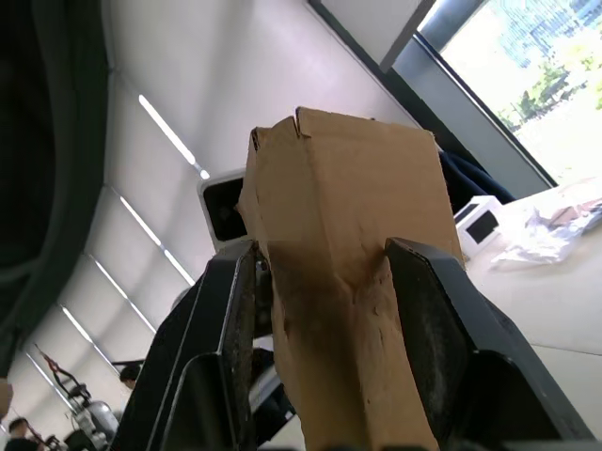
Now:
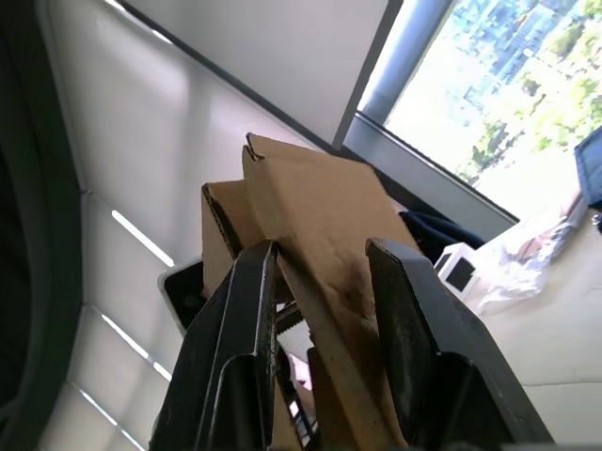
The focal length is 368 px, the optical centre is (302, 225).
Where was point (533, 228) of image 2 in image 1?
[573, 197]
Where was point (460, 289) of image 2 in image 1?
[477, 242]
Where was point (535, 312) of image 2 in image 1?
[551, 278]
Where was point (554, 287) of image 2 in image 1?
[577, 259]
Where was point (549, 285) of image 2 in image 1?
[573, 255]
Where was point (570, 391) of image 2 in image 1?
[565, 356]
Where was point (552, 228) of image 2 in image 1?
[594, 201]
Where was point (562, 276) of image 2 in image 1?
[589, 250]
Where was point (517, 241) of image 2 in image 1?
[552, 205]
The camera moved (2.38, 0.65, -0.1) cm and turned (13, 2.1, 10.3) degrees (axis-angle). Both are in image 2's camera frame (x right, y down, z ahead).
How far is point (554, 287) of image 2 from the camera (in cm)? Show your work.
Match in image 1: (577, 259)
Lens distortion: small
Corrected for the turn = (577, 259) rotated by (-13, -2.1, -10.3) degrees = (574, 294)
Shift in x = 574 - 554 = 20 px
Pixels from centre = 574 - 302 = 272 px
Depth = (focal length * move right - pixels from centre * move ahead) / shift = (368 * 2.38 - 272 * (-0.1)) / 20 = (875.84 - (-27.2)) / 20 = 903.04 / 20 = 45.2 cm
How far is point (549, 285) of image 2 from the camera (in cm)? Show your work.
Match in image 1: (573, 255)
Lens distortion: small
Corrected for the turn = (573, 255) rotated by (-13, -2.1, -10.3) degrees = (569, 291)
Shift in x = 569 - 549 = 20 px
Pixels from centre = 569 - 302 = 267 px
Depth = (focal length * move right - pixels from centre * move ahead) / shift = (368 * 2.38 - 267 * (-0.1)) / 20 = (875.84 - (-26.7)) / 20 = 902.54 / 20 = 45.1 cm
